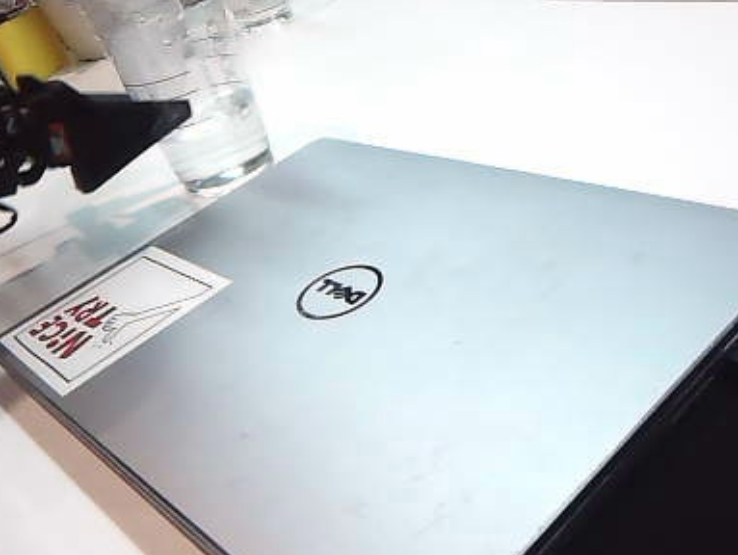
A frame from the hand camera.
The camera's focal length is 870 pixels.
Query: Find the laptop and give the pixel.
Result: <419, 349>
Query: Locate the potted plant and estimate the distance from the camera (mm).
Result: I can't see the potted plant here.
